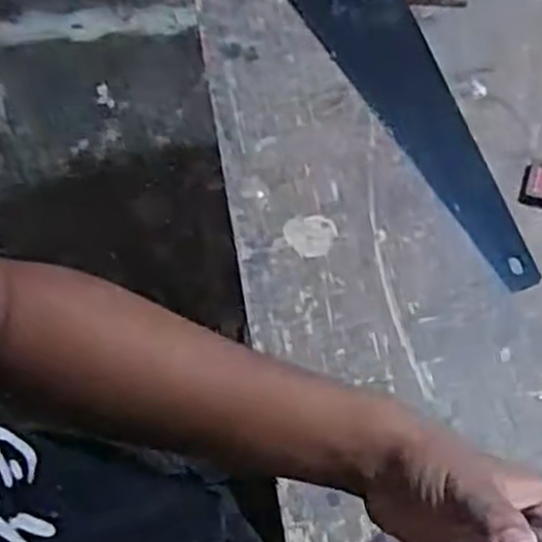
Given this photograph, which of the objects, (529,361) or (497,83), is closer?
(529,361)

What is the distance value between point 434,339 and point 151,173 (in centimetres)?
112.6

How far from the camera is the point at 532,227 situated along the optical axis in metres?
0.75

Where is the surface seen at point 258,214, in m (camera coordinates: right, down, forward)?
(-0.009, -0.049, 0.779)

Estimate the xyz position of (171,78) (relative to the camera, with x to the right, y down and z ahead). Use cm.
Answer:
(-19.4, -38.4, 182.4)

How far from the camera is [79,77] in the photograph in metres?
1.84

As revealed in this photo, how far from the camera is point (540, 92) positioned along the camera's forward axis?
0.82 metres

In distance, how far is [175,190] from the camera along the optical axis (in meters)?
1.74

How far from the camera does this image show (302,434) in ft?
1.39

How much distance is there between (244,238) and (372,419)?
369mm

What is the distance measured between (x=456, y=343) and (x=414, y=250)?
9.8cm

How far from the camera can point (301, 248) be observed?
763 mm

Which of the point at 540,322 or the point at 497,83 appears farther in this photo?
the point at 497,83

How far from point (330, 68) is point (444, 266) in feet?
0.76

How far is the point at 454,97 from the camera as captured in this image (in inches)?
32.21

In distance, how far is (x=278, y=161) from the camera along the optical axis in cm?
80.3

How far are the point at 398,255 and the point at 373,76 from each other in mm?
187

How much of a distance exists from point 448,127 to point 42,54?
1.27 m

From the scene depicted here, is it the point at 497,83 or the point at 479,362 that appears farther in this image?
the point at 497,83

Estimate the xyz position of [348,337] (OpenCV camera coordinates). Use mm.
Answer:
(70, 59, 721)

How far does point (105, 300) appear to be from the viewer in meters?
0.47
